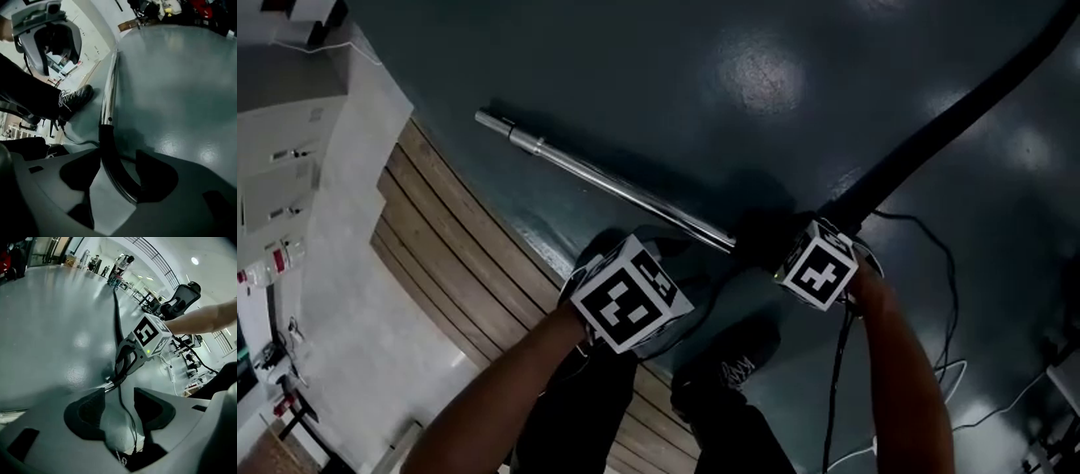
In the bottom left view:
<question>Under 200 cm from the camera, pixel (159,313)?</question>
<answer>No</answer>
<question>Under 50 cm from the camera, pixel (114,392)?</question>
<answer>Yes</answer>
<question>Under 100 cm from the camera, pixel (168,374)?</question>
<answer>Yes</answer>
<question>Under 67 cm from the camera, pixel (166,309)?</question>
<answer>No</answer>
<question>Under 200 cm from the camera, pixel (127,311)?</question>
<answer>Yes</answer>
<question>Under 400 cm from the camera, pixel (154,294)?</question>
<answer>Yes</answer>
